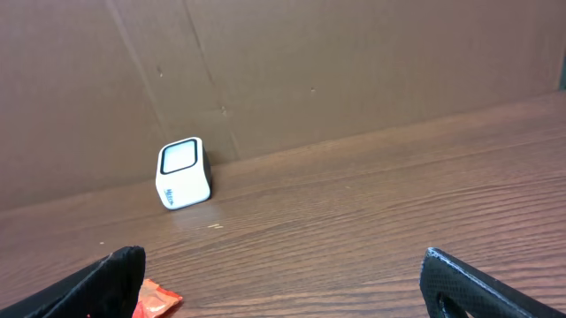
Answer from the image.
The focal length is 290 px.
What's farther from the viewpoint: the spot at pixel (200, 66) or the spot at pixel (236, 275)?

the spot at pixel (200, 66)

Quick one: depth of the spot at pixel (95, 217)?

approximately 583 millimeters

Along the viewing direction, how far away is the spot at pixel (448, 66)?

approximately 556 millimeters

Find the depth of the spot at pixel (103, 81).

approximately 606 millimeters

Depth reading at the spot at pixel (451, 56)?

approximately 548 millimeters

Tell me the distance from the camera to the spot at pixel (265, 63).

approximately 572 millimeters

